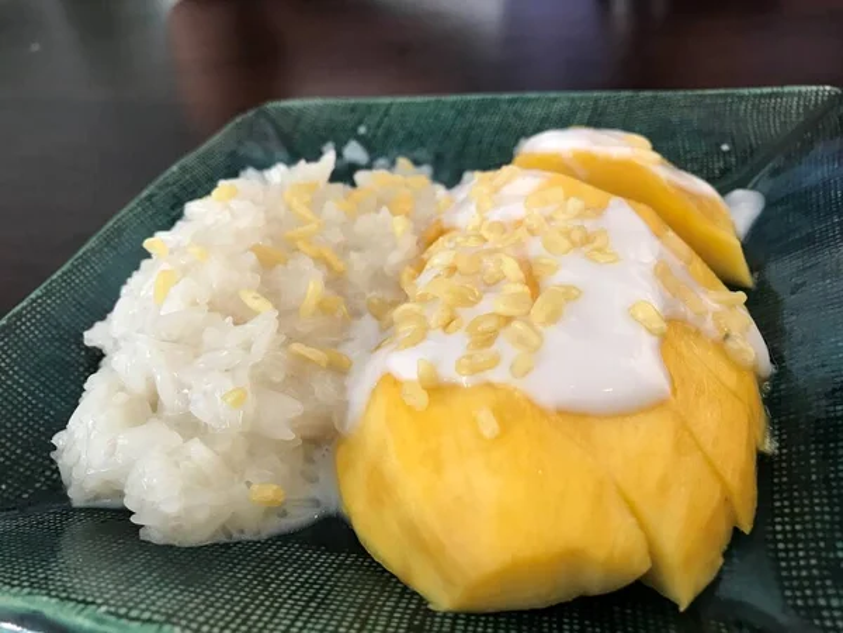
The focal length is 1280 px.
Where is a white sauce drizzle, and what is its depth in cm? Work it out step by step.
Location: (585, 327)
Edge pixels: (353, 369), (753, 327)
Span in pixels = √((753 - 353)² + (369 - 327)²) = 402 px
True span ≈ 7.8 cm
Depth = focal length × true span / span in pixels = 1280 × 7.8 / 402 = 24.8 cm
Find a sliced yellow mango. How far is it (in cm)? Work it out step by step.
Location: (557, 478)
Edge pixels: (350, 516), (755, 440)
Span in pixels = √((755 - 350)² + (516 - 440)²) = 412 px
True span ≈ 7.5 cm
Depth = focal length × true span / span in pixels = 1280 × 7.5 / 412 = 23.3 cm
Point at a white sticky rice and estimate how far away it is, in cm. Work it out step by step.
Location: (236, 346)
Edge pixels: (132, 518), (402, 163)
Span in pixels = √((402 - 132)² + (518 - 163)²) = 446 px
True span ≈ 9.3 cm
Depth = focal length × true span / span in pixels = 1280 × 9.3 / 446 = 26.7 cm
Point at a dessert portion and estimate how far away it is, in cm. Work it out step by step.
Location: (441, 372)
Edge pixels: (87, 383), (767, 372)
Span in pixels = √((767 - 87)² + (383 - 372)²) = 680 px
True span ≈ 13.7 cm
Depth = focal length × true span / span in pixels = 1280 × 13.7 / 680 = 25.8 cm
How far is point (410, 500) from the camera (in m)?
0.238
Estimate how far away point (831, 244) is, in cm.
29.2
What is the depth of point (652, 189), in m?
0.304
